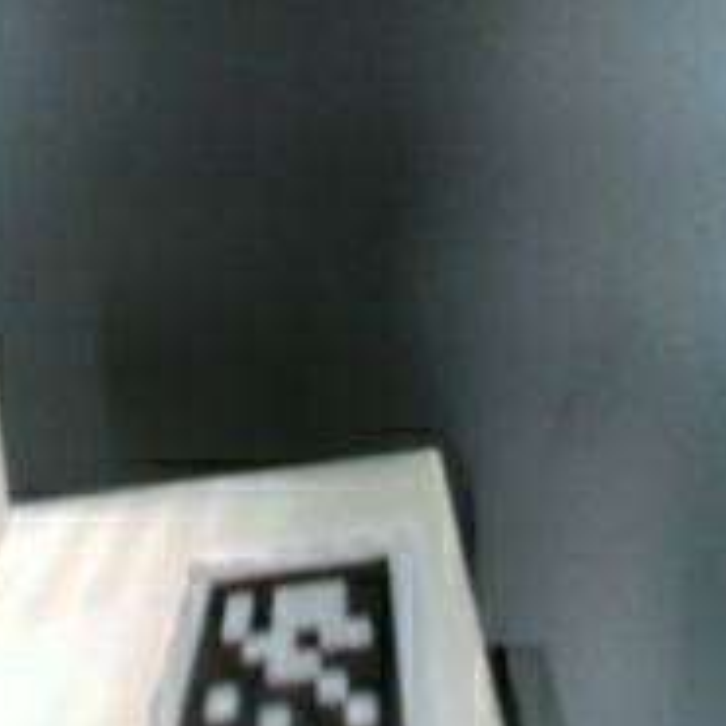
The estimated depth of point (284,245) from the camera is eight centimetres.
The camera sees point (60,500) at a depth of eight centimetres.
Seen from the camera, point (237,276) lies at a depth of eight centimetres.
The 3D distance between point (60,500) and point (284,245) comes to four centimetres.
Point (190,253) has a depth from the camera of eight centimetres.
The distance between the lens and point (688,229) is eight centimetres.
